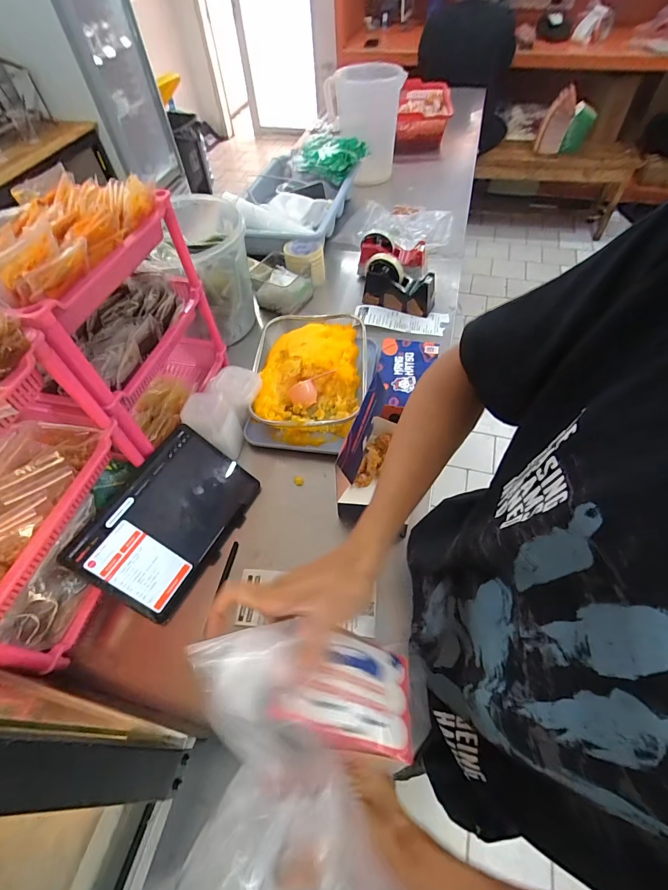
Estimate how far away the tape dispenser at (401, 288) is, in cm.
90.4
